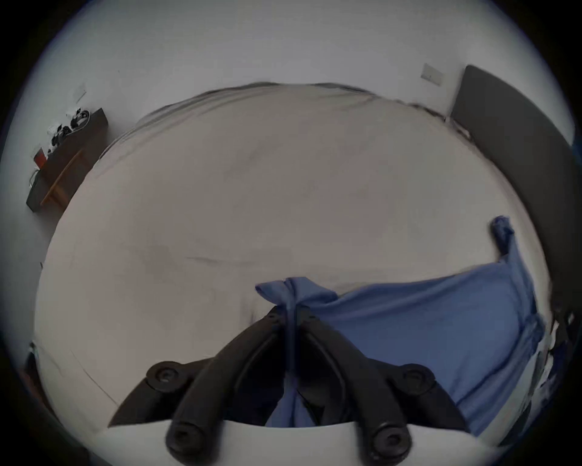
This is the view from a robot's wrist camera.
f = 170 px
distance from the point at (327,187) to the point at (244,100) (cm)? About 51.2 cm.
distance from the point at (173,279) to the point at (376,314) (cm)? About 20.5 cm.
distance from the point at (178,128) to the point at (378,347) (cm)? About 63.2 cm.
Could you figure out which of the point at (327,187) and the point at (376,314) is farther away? Farther: the point at (327,187)
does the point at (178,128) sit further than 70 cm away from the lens Nope.
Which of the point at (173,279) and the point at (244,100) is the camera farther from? I'd go with the point at (244,100).
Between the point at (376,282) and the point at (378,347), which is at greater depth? The point at (376,282).
